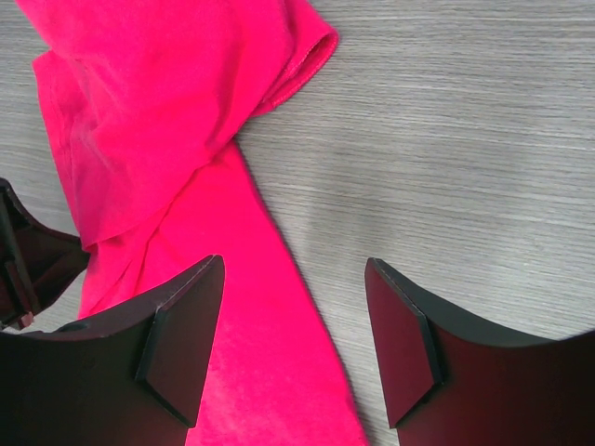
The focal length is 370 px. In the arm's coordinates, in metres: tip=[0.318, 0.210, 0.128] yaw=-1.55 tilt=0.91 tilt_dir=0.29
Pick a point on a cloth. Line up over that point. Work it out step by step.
Cloth: at (150, 84)
Where the gripper would land: (346, 246)
Gap right in the picture ~ -0.115 m
Gap up in the picture ~ 0.105 m
Picture right, in the arm's axes = (cos(yaw), sin(yaw)) = (cos(-1.55), sin(-1.55)) = (0.021, -1.000)
Picture up, in the arm's axes = (-sin(yaw), cos(yaw)) = (1.000, 0.021)
Move = gap right * picture right + gap up * picture up = -0.115 * (0.021, -1.000) + 0.105 * (1.000, 0.021) = (0.103, 0.117) m
Goal = tip + move = (0.318, 0.210) + (0.103, 0.117) = (0.421, 0.327) m
Length of the move = sqrt(0.103**2 + 0.117**2) = 0.156 m
Lined up already (within 0.02 m)? 0.156 >= 0.02, so no
